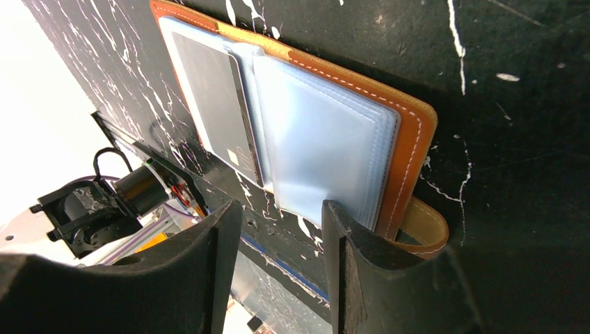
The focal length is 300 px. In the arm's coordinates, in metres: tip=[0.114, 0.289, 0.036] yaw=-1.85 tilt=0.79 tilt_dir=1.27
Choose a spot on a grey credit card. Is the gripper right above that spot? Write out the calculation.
Grey credit card: at (209, 66)
Where the gripper would land: (299, 189)
Offset right in the picture ≈ -0.058 m
Offset up in the picture ≈ 0.047 m
Picture right, in the arm's axes = (cos(yaw), sin(yaw)) = (cos(-1.85), sin(-1.85)) = (-0.276, -0.961)
Picture up, in the arm's axes = (-sin(yaw), cos(yaw)) = (0.961, -0.276)
Move = offset right · picture right + offset up · picture up = -0.058 · (-0.276, -0.961) + 0.047 · (0.961, -0.276) = (0.061, 0.043) m
New position = tip + move = (0.114, 0.289) + (0.061, 0.043) = (0.175, 0.332) m
Length of the move = √(0.061² + 0.043²) = 0.075 m
Lined up (within 0.02 m)? 0.075 ≥ 0.02, so no
